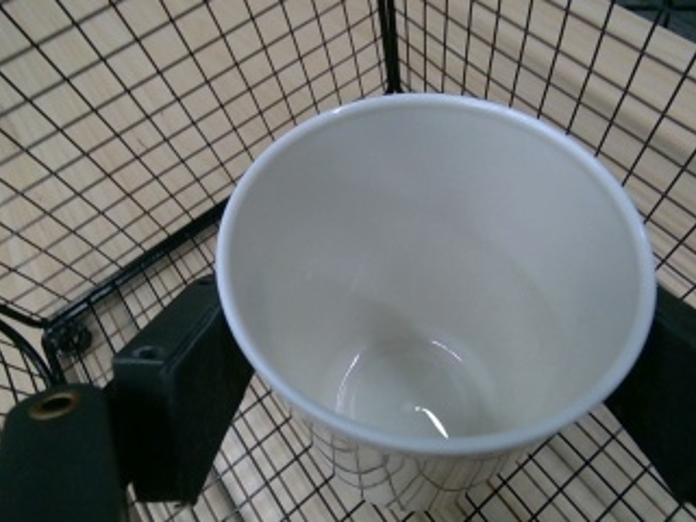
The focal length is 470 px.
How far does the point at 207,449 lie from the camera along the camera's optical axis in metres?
0.075

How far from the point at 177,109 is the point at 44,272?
112mm

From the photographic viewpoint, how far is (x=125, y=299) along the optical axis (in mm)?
218

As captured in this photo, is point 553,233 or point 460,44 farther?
point 460,44

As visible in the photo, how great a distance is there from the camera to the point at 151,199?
0.246m

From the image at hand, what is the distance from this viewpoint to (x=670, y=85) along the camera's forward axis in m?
0.223

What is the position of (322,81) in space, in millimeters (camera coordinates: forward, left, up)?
(267, 14, 101)

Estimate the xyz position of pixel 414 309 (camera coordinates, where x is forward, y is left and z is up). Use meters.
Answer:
(0.137, -0.019, -0.014)

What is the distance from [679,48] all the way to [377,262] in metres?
0.234

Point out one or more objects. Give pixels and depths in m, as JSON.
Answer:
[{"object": "empty cup", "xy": [433, 294], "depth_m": 0.130}]

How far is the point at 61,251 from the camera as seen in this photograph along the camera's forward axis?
0.236 m

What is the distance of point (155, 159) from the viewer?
25.9 centimetres

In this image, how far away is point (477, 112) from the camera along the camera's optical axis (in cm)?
8.7

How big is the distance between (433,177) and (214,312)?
0.172 ft

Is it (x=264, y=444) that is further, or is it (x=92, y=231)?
(x=92, y=231)

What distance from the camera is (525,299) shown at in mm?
104

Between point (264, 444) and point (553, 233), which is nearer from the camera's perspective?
point (553, 233)

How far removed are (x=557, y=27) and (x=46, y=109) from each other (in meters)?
0.304
